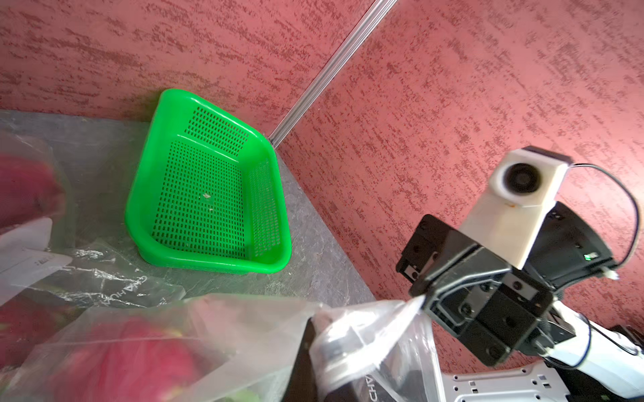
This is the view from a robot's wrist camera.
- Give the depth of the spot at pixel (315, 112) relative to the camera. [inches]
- around 31.9 inches
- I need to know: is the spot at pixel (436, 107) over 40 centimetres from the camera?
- yes
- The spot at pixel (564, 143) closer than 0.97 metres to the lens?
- yes
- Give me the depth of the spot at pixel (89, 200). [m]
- around 0.341 metres
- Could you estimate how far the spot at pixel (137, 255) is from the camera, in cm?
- around 34.5 centimetres
